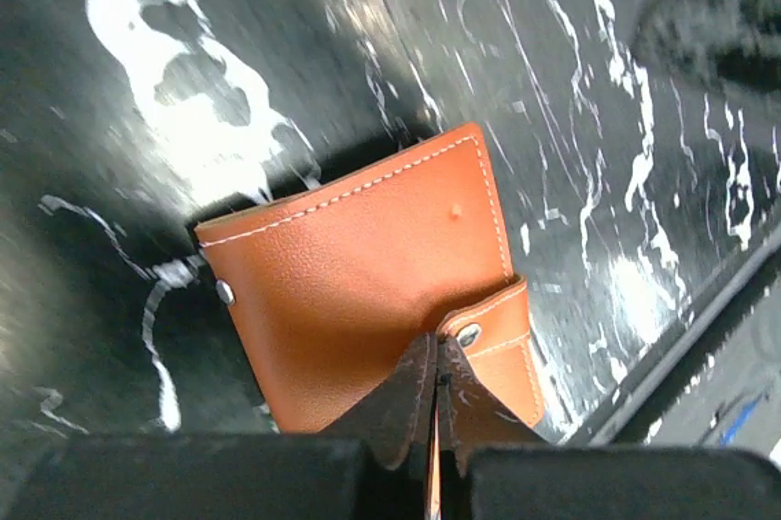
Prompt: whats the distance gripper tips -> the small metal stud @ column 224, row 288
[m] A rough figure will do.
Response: Roughly 0.06 m.

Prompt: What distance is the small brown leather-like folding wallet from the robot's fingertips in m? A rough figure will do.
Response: 0.03 m from the fingertips.

